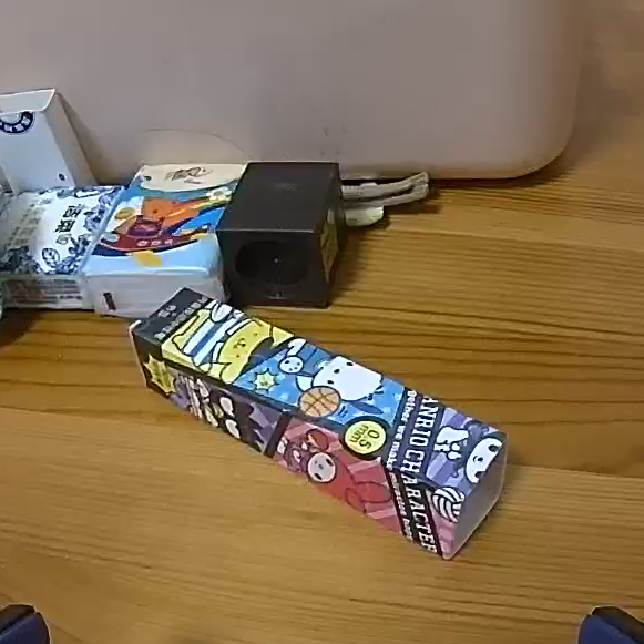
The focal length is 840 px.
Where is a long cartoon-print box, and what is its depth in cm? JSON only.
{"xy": [419, 467], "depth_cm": 19.5}
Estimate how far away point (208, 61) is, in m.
0.264
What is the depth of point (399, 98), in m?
0.269
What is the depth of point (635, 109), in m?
0.335
